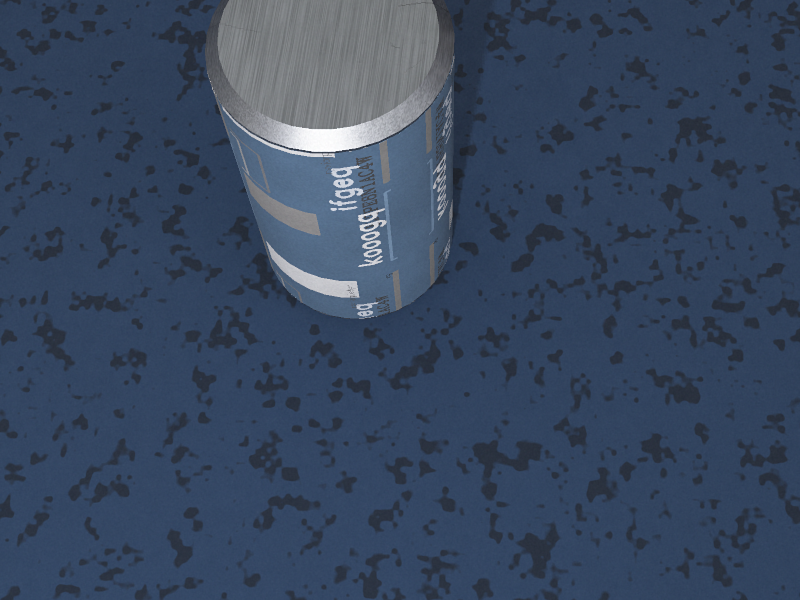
<question>Which is at less depth: the spot at pixel column 735, row 423 or the can located at column 342, row 142?</question>
<answer>The can located at column 342, row 142.</answer>
<question>Depth of the spot at pixel column 221, row 478 from the viewer?</question>
<answer>15.1 inches.</answer>
<question>How far from the spot at pixel column 267, row 41 is the spot at pixel column 437, row 237?</question>
<answer>3.8 inches.</answer>
<question>Measured from the camera, is the spot at pixel column 267, row 41 farther than the spot at pixel column 437, row 237? Reply YES or NO.</question>
<answer>NO.</answer>
<question>Guess how far the spot at pixel column 292, row 242 is from the lens.</question>
<answer>13.9 inches.</answer>
<question>Please report the distance between the lens and the spot at pixel column 428, row 377.</question>
<answer>15.5 inches.</answer>
<question>From the camera's point of view, is the spot at pixel column 346, row 243 more than 20 inches away? Reply YES or NO.</question>
<answer>NO.</answer>
<question>The can located at column 342, row 142 from the spot at pixel column 346, row 243, distance?</question>
<answer>2.2 inches.</answer>
